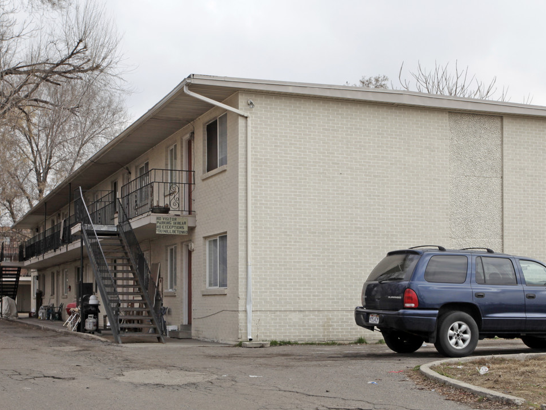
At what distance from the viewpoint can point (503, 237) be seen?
18.0 metres

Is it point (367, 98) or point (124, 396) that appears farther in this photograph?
point (367, 98)

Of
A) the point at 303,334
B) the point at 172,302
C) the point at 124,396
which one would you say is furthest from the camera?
the point at 172,302

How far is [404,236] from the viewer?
56.1 feet

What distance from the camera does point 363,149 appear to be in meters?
17.0

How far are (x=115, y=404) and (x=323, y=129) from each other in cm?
1013

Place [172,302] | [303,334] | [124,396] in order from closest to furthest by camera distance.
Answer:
[124,396]
[303,334]
[172,302]

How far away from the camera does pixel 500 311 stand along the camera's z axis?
11.9 metres

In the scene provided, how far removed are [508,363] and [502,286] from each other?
2009mm

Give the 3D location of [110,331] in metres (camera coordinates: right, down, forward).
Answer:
(-4.80, 3.73, 21.67)

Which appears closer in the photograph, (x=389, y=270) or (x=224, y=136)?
(x=389, y=270)

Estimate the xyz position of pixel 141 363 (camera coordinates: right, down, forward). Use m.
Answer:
(-2.12, 2.55, 11.83)

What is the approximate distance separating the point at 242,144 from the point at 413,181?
4.30 m

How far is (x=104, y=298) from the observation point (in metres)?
17.0

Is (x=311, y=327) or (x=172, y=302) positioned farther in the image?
(x=172, y=302)

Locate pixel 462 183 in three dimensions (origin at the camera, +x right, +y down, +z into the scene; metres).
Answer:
(4.69, -0.54, 17.86)

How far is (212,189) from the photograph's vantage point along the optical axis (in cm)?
1765

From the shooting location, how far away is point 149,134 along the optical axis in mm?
20782

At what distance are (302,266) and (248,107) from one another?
3.73m

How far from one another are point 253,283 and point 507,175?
7.24 m

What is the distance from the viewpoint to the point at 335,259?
54.1 ft

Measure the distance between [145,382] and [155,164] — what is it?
1380cm

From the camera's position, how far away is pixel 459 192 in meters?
17.9
